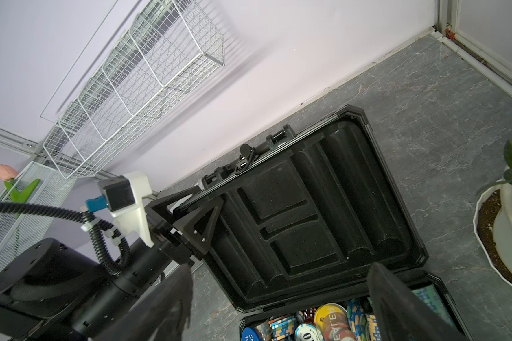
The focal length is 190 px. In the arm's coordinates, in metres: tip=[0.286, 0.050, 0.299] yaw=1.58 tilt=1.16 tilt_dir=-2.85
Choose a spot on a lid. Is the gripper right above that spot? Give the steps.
Lid: pixel (313, 215)
Spot straight below the gripper: (384, 301)
Gap right in the picture ≈ -0.036 m
Gap up in the picture ≈ 0.082 m
Picture right, in the arm's axes = (cos(yaw), sin(yaw)) = (cos(1.58), sin(1.58)) = (-0.009, 1.000)
Picture up, in the arm's axes = (-sin(yaw), cos(yaw)) = (-1.000, -0.009)
Move = gap right × picture right + gap up × picture up = -0.036 × (-0.009, 1.000) + 0.082 × (-1.000, -0.009) = (-0.082, -0.037) m
Target = tip + move = (0.286, 0.050) + (-0.082, -0.037) = (0.204, 0.013) m
Length of the move = √((-0.082)² + (-0.037)²) = 0.090 m
Lined up (within 0.02 m)? 0.090 ≥ 0.02, so no
